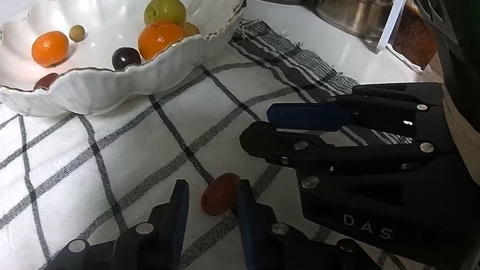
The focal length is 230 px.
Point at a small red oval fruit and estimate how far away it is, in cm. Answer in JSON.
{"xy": [219, 196], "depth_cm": 12.4}
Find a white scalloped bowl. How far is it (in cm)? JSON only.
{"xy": [110, 9], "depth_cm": 27.5}
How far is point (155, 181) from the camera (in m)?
0.139
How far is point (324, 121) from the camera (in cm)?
13.3
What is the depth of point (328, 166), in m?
0.086
